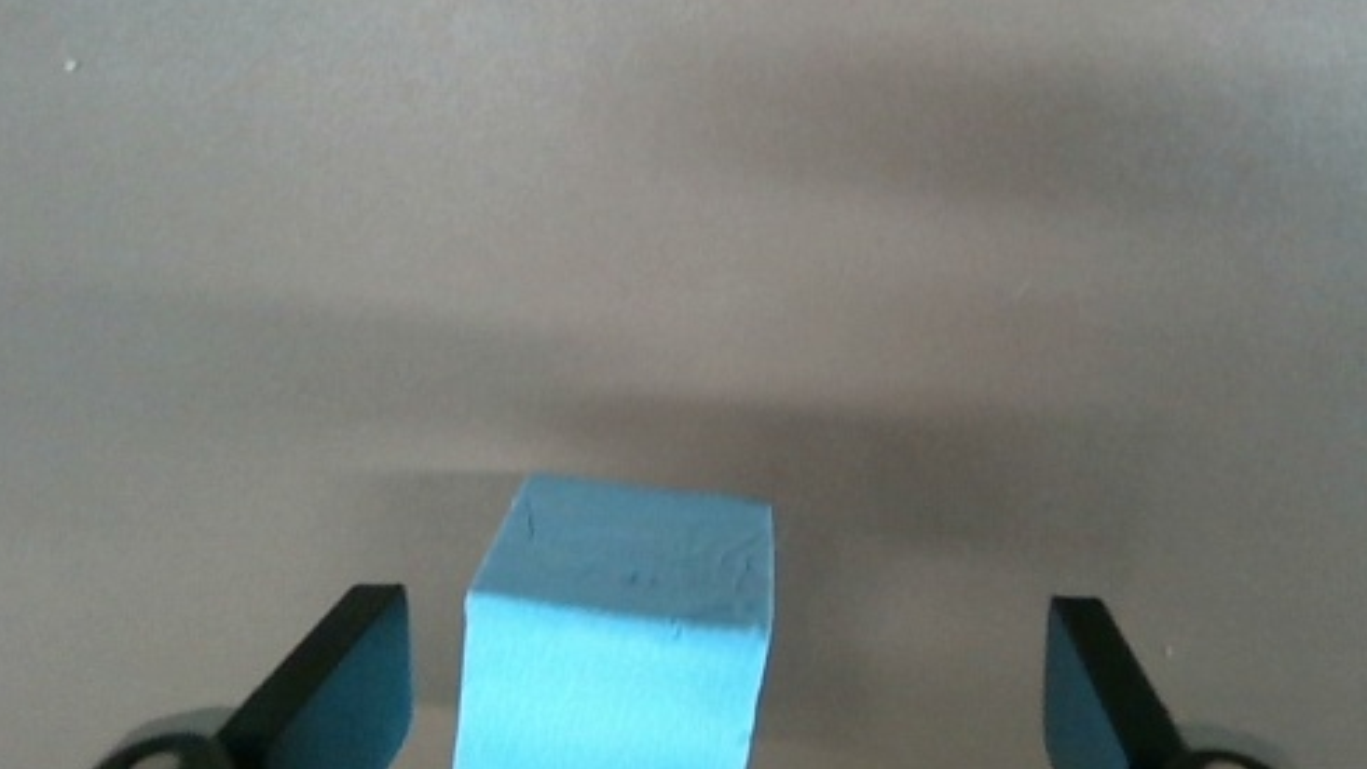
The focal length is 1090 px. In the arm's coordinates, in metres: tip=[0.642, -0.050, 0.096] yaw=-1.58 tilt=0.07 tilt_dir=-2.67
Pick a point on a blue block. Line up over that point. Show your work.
Blue block: at (616, 602)
Spot straight below the gripper: (741, 450)
Offset right in the picture ≈ -0.023 m
Offset up in the picture ≈ -0.010 m
Picture right, in the arm's axes = (cos(yaw), sin(yaw)) = (cos(-1.58), sin(-1.58)) = (-0.009, -1.000)
Picture up, in the arm's axes = (-sin(yaw), cos(yaw)) = (1.000, -0.009)
Move = offset right × picture right + offset up × picture up = -0.023 × (-0.009, -1.000) + (-0.010) × (1.000, -0.009) = (-0.010, 0.023) m
New position = tip + move = (0.642, -0.050) + (-0.010, 0.023) = (0.632, -0.027) m
Length of the move = √((-0.010)² + 0.023²) = 0.025 m
Lined up before moving (within 0.02 m)? 0.025 ≥ 0.02, so no
